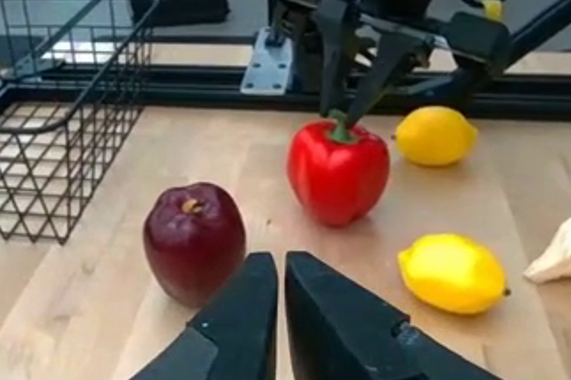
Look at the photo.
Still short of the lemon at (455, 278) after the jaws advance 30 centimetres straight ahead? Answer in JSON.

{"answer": false}

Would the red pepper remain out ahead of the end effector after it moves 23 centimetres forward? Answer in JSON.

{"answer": true}

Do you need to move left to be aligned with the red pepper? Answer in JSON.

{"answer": false}

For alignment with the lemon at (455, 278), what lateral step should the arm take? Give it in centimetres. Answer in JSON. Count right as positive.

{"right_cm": 13.9}

